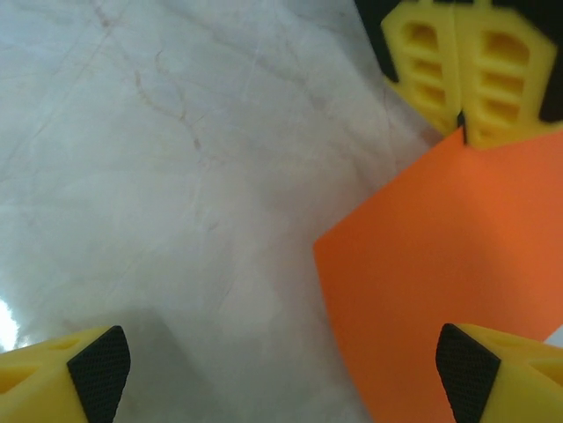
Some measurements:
<question>Would you say point 103,218 or point 59,374 is farther from the camera?</question>
<answer>Point 103,218</answer>
<question>Find the distance between point 232,384 and the camera.</question>
<answer>0.107 m</answer>
<question>For this image, determine the depth of point 316,100.</question>
<answer>0.130 m</answer>
<question>How far is point 125,315 from me, looking through this camera?</question>
<answer>0.103 m</answer>
